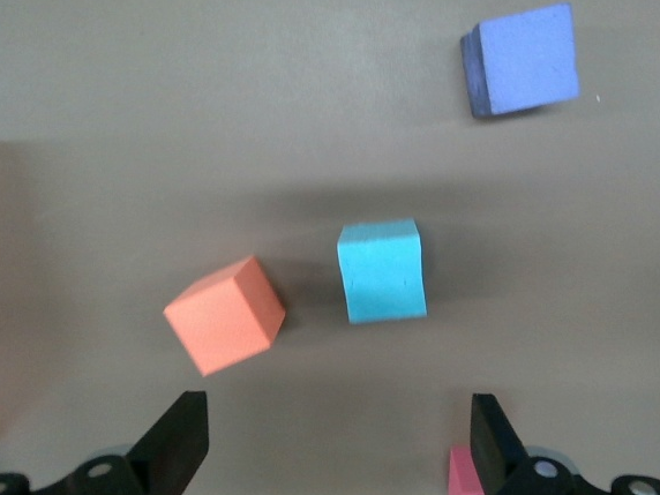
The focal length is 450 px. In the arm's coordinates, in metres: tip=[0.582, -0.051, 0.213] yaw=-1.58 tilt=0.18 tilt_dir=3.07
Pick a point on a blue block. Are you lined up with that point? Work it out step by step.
Blue block: pixel (380, 255)
Spot straight below the gripper: (357, 261)
Error right in the picture ~ 0.016 m
Error up in the picture ~ 0.004 m
Picture right, in the arm's axes = (cos(yaw), sin(yaw)) = (cos(-1.58), sin(-1.58)) = (-0.009, -1.000)
Picture up, in the arm's axes = (-sin(yaw), cos(yaw)) = (1.000, -0.009)
Move = error right * picture right + error up * picture up = 0.016 * (-0.009, -1.000) + 0.004 * (1.000, -0.009) = (0.004, -0.016) m
Target = tip + move = (0.582, -0.051) + (0.004, -0.016) = (0.586, -0.067) m
Distance to move = sqrt(0.004**2 + (-0.016)**2) = 0.016 m
Lined up (within 0.02 m)? 0.016 < 0.02, so yes
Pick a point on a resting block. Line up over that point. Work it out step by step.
Resting block: pixel (518, 55)
Spot straight below the gripper: (357, 261)
Error right in the picture ~ 0.107 m
Error up in the picture ~ 0.137 m
Picture right, in the arm's axes = (cos(yaw), sin(yaw)) = (cos(-1.58), sin(-1.58)) = (-0.009, -1.000)
Picture up, in the arm's axes = (-sin(yaw), cos(yaw)) = (1.000, -0.009)
Move = error right * picture right + error up * picture up = 0.107 * (-0.009, -1.000) + 0.137 * (1.000, -0.009) = (0.136, -0.108) m
Target = tip + move = (0.582, -0.051) + (0.136, -0.108) = (0.718, -0.159) m
Distance to move = sqrt(0.136**2 + (-0.108)**2) = 0.174 m
Lined up to begin with (within 0.02 m)? 0.174 >= 0.02, so no
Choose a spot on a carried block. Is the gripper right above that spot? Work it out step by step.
Carried block: pixel (464, 486)
Spot straight below the gripper: (357, 261)
Error right in the picture ~ 0.087 m
Error up in the picture ~ -0.212 m
Picture right, in the arm's axes = (cos(yaw), sin(yaw)) = (cos(-1.58), sin(-1.58)) = (-0.009, -1.000)
Picture up, in the arm's axes = (-sin(yaw), cos(yaw)) = (1.000, -0.009)
Move = error right * picture right + error up * picture up = 0.087 * (-0.009, -1.000) + (-0.212) * (1.000, -0.009) = (-0.213, -0.085) m
Target = tip + move = (0.582, -0.051) + (-0.213, -0.085) = (0.369, -0.136) m
Distance to move = sqrt((-0.213)**2 + (-0.085)**2) = 0.229 m
Lined up (within 0.02 m)? 0.229 >= 0.02, so no
